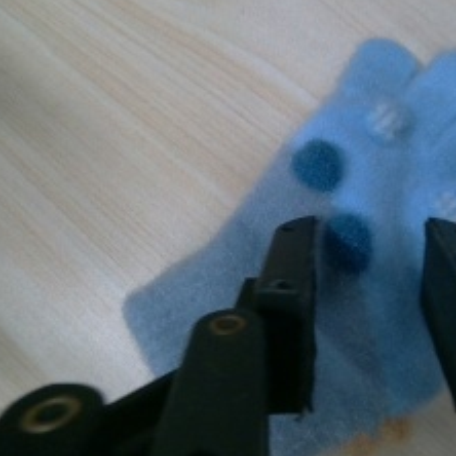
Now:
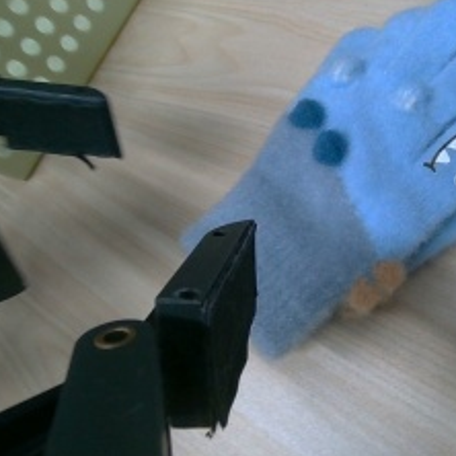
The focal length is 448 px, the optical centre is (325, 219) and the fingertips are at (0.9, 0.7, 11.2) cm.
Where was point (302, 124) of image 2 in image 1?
[312, 181]
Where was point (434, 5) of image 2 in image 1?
out of view
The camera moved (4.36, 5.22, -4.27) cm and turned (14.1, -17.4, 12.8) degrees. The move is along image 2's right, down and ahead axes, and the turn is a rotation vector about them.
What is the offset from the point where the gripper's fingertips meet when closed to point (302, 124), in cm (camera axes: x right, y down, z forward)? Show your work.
Match in image 1: (312, 181)
Lens distortion: small
With the camera's turn undone = (312, 181) rotated by (-14.1, 17.4, -12.8) degrees = (456, 281)
Parallax in y = 281 - 124 = 157 px
Pixels from centre = 281 - 219 = 62 px
Depth = (focal length * move down - pixels from centre * move ahead) / parallax = (448 * 5.22 - 62 * (-4.27)) / 157 = (2338.56 - (-264.74)) / 157 = 2603.3 / 157 = 16.6 cm
Right of the camera = (x - centre x) * depth / focal length = (302 - 325) * 16.6 / 448 = -0.9 cm
Down from the camera = (y - centre y) * depth / focal length = (124 - 219) * 16.6 / 448 = -3.5 cm
From the fingertips = (right, down, depth) - fingertips = (-0.9, -3.5, 16.6) - (0.9, 0.7, 11.2) = (-1.8, -4.2, 5.4) cm
Between the fingers? no
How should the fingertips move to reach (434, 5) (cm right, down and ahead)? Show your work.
Match in image 1: out of view, so can't triangulate
Depth ≈ 15.9 cm
Right of the camera = (x - centre x) * depth / focal length = (434 - 325) * 15.9 / 448 = 3.9 cm
Down from the camera = (y - centre y) * depth / focal length = (5 - 219) * 15.9 / 448 = -7.6 cm
From the fingertips = (right, down, depth) - fingertips = (3.9, -7.6, 15.9) - (0.9, 0.7, 11.2) = (3.0, -8.3, 4.7) cm
Between the fingers? no
